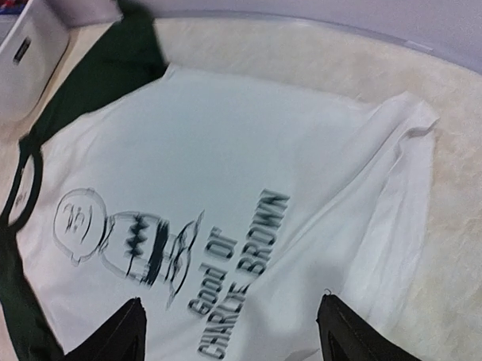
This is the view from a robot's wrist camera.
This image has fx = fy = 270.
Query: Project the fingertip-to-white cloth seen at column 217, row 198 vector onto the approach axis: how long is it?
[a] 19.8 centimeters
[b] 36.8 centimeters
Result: a
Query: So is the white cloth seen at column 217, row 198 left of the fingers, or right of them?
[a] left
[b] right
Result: a
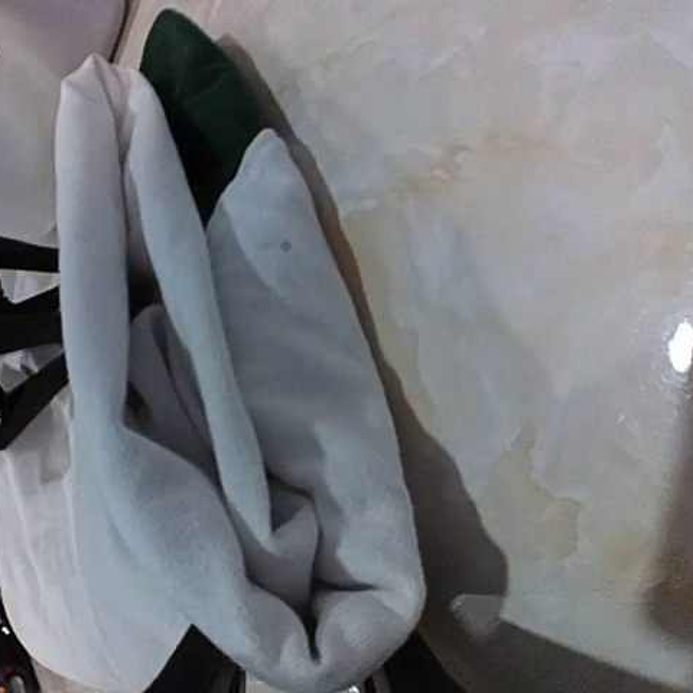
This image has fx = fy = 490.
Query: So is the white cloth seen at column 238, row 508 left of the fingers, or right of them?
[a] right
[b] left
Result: b
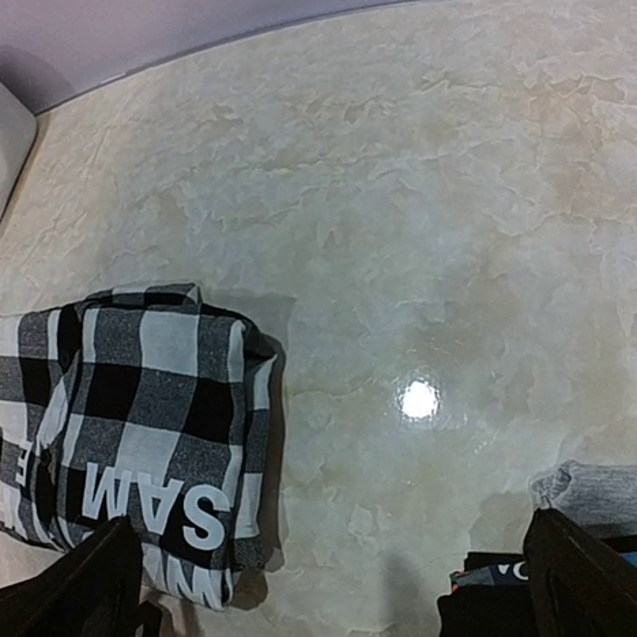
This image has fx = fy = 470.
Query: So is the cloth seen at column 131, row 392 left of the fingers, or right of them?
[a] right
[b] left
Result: b
